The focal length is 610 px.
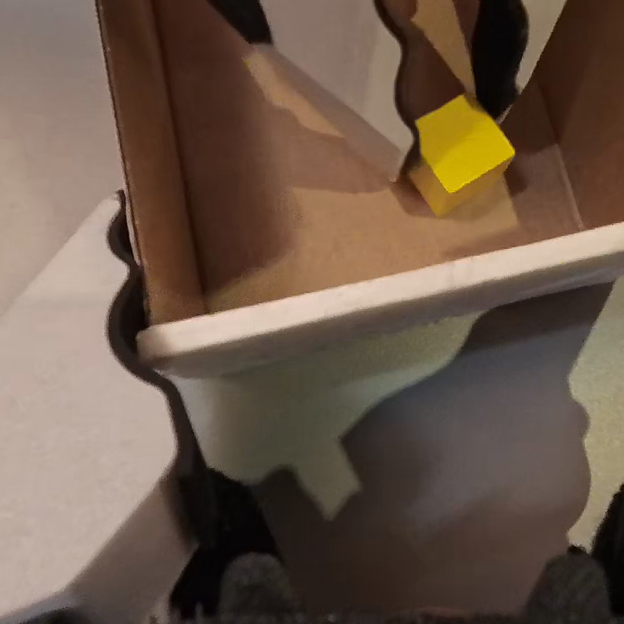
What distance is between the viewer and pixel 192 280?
0.150 m

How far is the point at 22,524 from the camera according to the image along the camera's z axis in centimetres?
7.4

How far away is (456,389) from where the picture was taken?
152mm

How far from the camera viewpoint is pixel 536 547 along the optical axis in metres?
0.145

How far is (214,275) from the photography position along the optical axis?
0.157 metres

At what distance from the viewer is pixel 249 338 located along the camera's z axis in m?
0.106

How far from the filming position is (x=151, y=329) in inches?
4.13

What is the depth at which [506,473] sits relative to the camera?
148 millimetres

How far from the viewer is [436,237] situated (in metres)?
0.154
